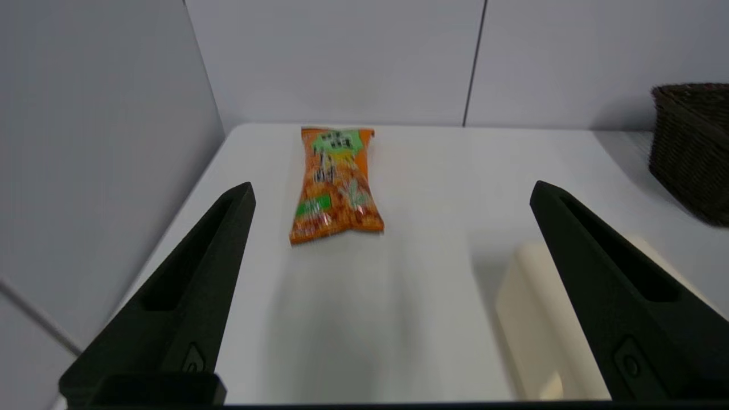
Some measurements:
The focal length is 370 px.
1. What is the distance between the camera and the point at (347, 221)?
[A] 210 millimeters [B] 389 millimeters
B
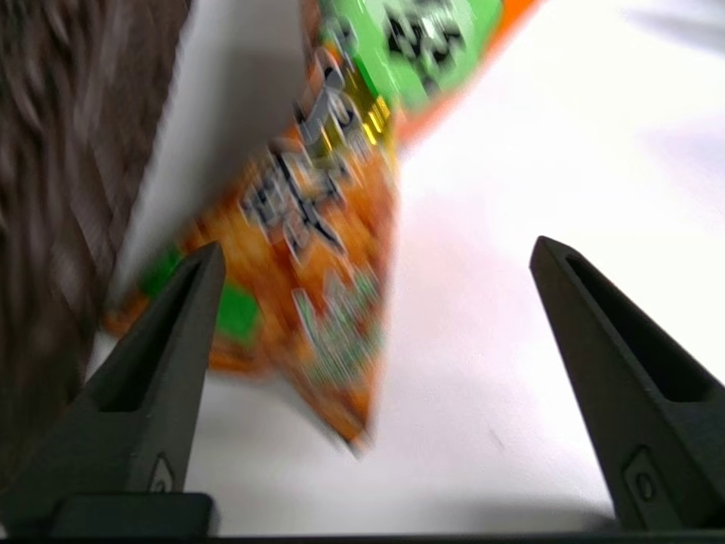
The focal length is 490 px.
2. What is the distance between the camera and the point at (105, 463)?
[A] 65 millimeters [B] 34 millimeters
A
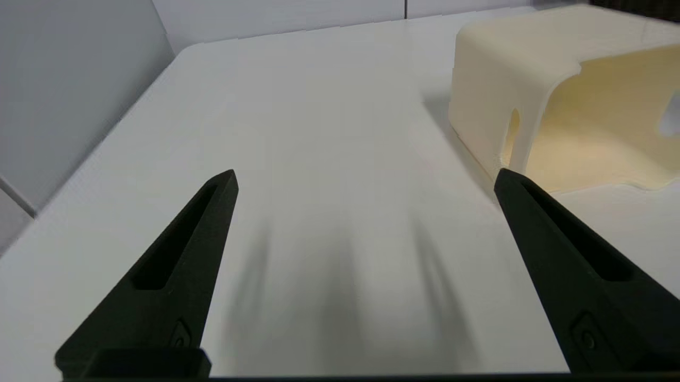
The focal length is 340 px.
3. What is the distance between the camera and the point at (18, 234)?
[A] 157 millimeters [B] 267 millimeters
B
